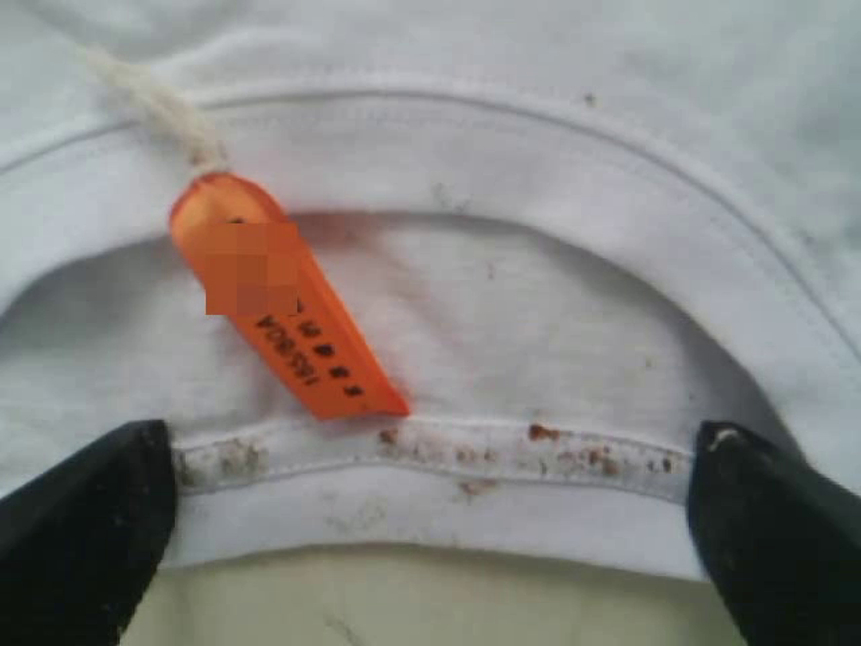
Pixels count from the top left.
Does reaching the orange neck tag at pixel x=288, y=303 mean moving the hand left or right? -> left
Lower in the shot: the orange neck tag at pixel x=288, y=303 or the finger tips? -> the finger tips
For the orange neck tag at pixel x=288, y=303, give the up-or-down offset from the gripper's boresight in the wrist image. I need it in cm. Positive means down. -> -3.4
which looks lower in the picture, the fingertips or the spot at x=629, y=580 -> the spot at x=629, y=580
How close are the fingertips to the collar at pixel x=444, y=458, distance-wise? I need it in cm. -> 0.4
